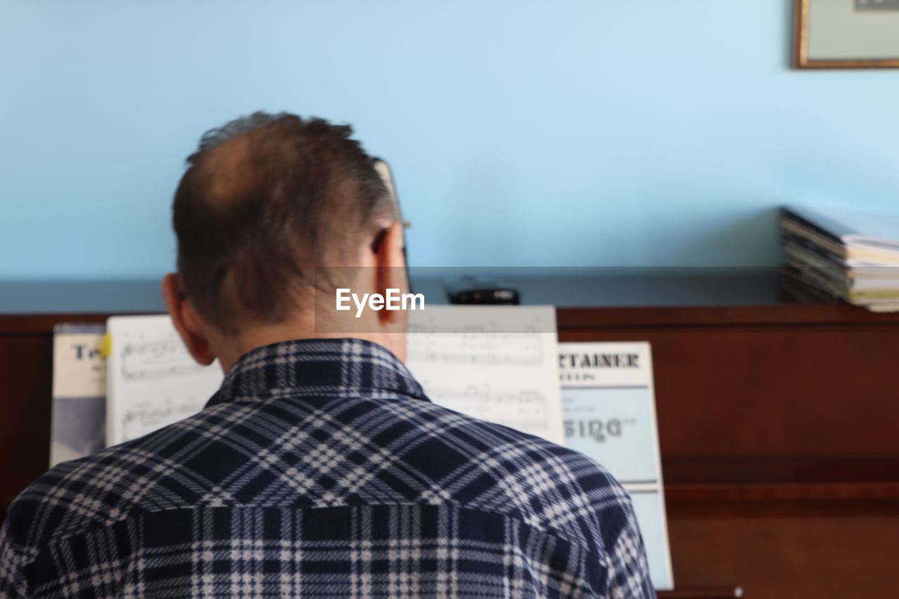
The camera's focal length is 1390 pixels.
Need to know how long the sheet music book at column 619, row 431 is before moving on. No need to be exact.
Approx. 0.3 meters.
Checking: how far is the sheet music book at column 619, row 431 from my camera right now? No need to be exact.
Approx. 1.6 meters.
